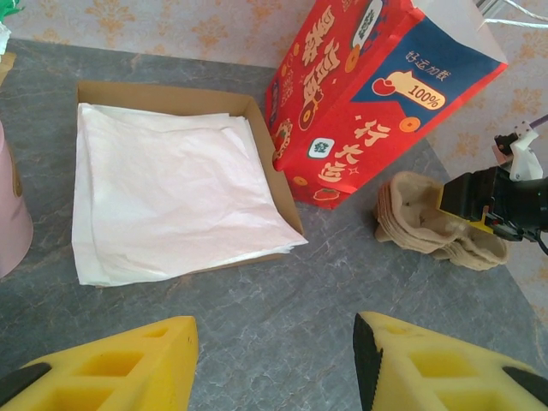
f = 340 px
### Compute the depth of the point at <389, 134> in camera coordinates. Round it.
14 inches

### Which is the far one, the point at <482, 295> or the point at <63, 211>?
the point at <482, 295>

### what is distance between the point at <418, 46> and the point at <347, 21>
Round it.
4 inches

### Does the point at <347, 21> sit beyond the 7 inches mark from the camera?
yes

